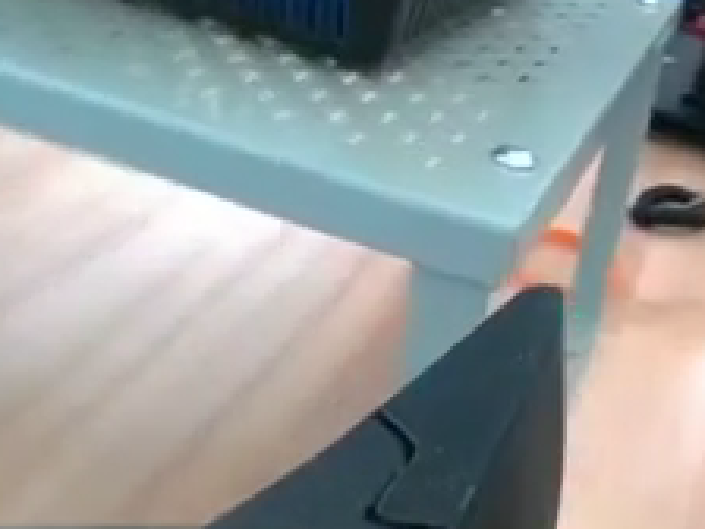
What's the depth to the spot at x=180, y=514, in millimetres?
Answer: Approximately 331 mm.
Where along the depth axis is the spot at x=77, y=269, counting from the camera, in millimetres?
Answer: Approximately 441 mm.
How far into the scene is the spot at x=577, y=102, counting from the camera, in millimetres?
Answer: Approximately 241 mm.
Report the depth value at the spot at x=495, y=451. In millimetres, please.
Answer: Approximately 71 mm.
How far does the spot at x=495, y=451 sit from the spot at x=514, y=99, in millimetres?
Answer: Approximately 175 mm.
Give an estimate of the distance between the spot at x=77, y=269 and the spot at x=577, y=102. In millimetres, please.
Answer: Approximately 259 mm.
